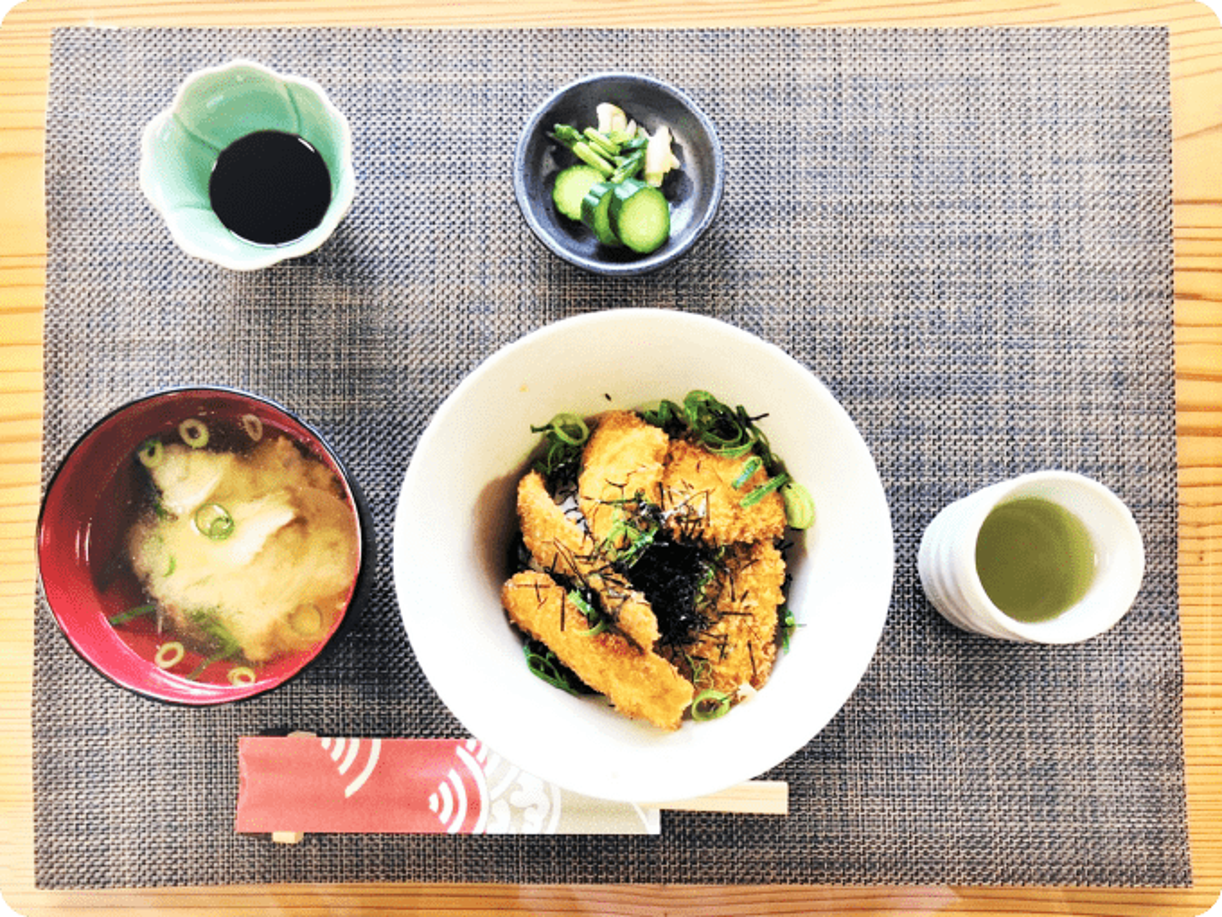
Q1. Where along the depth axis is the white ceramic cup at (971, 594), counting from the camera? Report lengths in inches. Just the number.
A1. 21.0

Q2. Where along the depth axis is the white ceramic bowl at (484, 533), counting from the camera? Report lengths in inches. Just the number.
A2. 20.5

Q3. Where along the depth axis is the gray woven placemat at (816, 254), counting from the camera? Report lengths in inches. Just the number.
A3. 23.3

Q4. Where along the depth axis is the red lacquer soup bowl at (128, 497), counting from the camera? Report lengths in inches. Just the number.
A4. 21.5

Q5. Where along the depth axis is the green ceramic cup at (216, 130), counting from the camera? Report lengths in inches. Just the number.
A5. 22.5

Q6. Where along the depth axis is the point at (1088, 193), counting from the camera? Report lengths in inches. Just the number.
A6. 23.5

